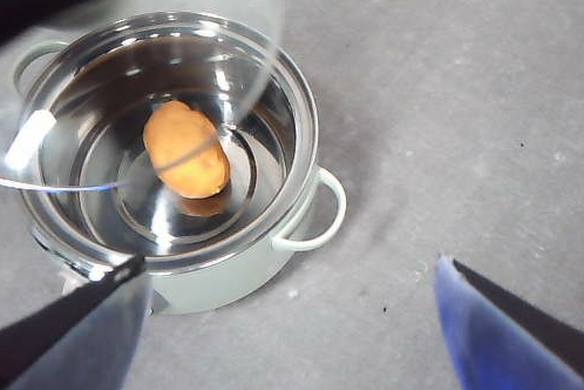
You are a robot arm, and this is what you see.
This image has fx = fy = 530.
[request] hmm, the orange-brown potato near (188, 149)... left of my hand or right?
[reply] left
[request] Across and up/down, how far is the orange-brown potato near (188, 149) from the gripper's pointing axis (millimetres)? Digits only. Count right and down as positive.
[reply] -87, 75
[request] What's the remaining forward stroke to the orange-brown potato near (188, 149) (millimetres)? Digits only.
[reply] 299
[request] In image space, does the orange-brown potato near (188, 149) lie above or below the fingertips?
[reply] above
